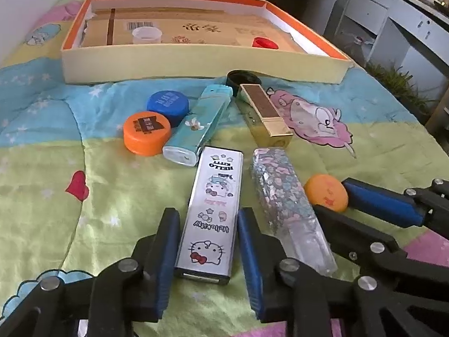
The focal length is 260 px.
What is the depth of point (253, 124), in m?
0.183
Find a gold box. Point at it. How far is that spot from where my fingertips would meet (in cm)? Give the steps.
Where the fingertips would meet: pixel (208, 215), depth ~ 13.1 cm
Gold box: pixel (267, 128), depth ~ 16.8 cm
Forward = object depth - fingertip depth = 16.8 - 13.1 = 3.7 cm
Right of the fingertips ~ 3.9 cm
Down from the fingertips ~ -4.7 cm
Total distance = sqrt(forward**2 + right**2 + down**2) = sqrt(3.7**2 + 3.9**2 + (-4.7)**2) = 7.1 cm
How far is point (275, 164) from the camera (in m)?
0.143
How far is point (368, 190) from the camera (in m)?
0.134
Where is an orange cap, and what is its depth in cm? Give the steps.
Pixel: (145, 130)
Edge pixels: (123, 133), (170, 133)
Span in pixels = 170 - 123 = 47 px
Real span ~ 2.9 cm
Distance = focal length * real span / span in pixels = 260 * 2.9 / 47 = 16.0 cm
